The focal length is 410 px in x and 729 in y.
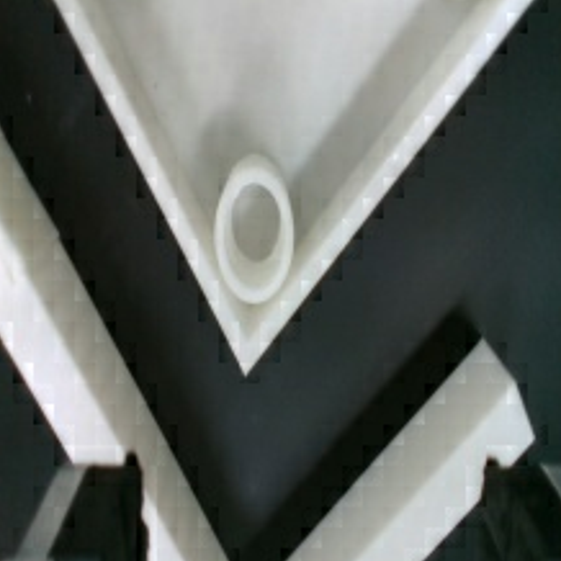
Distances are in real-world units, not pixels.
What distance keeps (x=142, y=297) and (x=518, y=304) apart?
0.613ft

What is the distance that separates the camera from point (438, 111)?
0.508 ft

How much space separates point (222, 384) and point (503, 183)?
14.8 cm

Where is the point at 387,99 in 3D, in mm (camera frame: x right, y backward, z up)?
(49, -184, 46)

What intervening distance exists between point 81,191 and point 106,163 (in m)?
0.014

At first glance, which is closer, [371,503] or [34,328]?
[34,328]

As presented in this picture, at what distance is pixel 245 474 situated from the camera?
21.7cm

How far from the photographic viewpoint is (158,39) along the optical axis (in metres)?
0.177

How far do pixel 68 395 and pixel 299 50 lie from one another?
13.2cm

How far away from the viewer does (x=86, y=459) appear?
0.602 feet

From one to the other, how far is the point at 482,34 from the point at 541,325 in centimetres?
10.4

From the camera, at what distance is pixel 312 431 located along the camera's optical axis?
0.700 ft

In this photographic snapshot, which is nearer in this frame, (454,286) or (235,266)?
(235,266)

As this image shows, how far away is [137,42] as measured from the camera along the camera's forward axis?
6.96 inches

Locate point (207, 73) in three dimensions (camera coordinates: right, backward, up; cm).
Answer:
(-3.2, -18.0, 5.2)

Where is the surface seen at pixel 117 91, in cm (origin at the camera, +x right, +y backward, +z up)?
(-6.2, -15.5, 4.0)

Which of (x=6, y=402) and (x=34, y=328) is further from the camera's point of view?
(x=6, y=402)

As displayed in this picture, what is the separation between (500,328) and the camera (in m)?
0.206

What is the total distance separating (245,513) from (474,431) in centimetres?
11.7

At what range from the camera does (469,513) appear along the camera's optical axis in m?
0.224

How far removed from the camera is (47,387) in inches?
6.97
